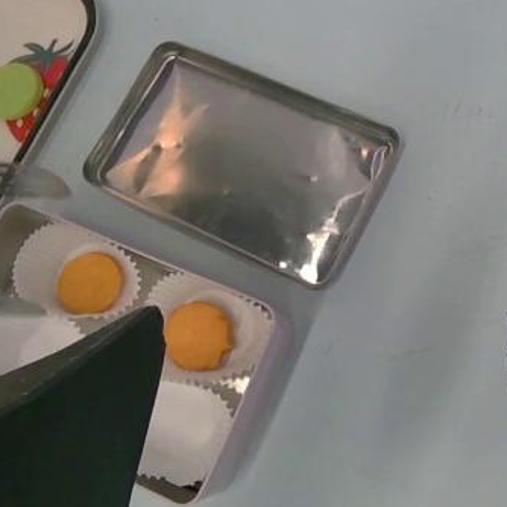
If a slot were cut just big enough for the green disc to pass through lying flat, could the metal tin seen at <275, 173> also pass through it?
Answer:
no
Suppose the camera were aimed squarely at the orange cookie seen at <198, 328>. Which way, left or right, should it pan to center the green disc?
Answer:
left
Someone directly behind the camera, looking where it looks, wants to face the green disc. Should they turn left or right?
Answer:
left
Lit by the same flash from equal distance, which of the metal tin seen at <275, 173> or the green disc would block more of the light?
Answer:
the metal tin
Rotating the picture 90 degrees counterclockwise, which would sit farther right, the orange cookie or the green disc?
Answer:
the orange cookie
